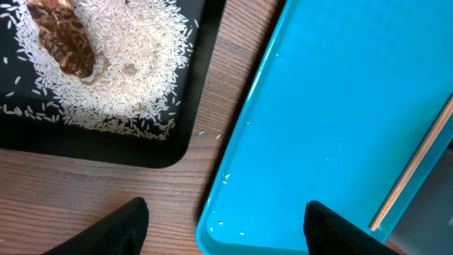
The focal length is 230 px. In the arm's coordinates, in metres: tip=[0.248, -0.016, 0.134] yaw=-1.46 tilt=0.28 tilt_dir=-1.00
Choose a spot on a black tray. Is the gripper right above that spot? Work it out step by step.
Black tray: pixel (30, 135)
Where the gripper would land: (194, 129)
Gap right in the image ≈ -0.129 m
Gap up in the image ≈ -0.005 m
Image right, in the arm's axes = (cos(yaw), sin(yaw)) = (cos(-1.46), sin(-1.46)) = (0.111, -0.994)
Image up, in the arm's axes = (-sin(yaw), cos(yaw)) = (0.994, 0.111)
Move = gap right × image right + gap up × image up = -0.129 × (0.111, -0.994) + (-0.005) × (0.994, 0.111) = (-0.019, 0.128) m
Goal = tip + move = (0.248, -0.016) + (-0.019, 0.128) = (0.229, 0.112) m
Distance to move = √((-0.019)² + 0.128²) = 0.129 m
Lined up (within 0.02 m)? 0.129 ≥ 0.02, so no
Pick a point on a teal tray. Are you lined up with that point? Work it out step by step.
Teal tray: pixel (351, 91)
Where the gripper would land: (194, 129)
Gap right in the image ≈ 0.184 m
Gap up in the image ≈ 0.020 m
Image right, in the arm's axes = (cos(yaw), sin(yaw)) = (cos(-1.46), sin(-1.46)) = (0.111, -0.994)
Image up, in the arm's axes = (-sin(yaw), cos(yaw)) = (0.994, 0.111)
Move = gap right × image right + gap up × image up = 0.184 × (0.111, -0.994) + 0.020 × (0.994, 0.111) = (0.040, -0.181) m
Goal = tip + move = (0.248, -0.016) + (0.040, -0.181) = (0.288, -0.197) m
Distance to move = √(0.040² + (-0.181)²) = 0.185 m
Lined up (within 0.02 m)? 0.185 ≥ 0.02, so no
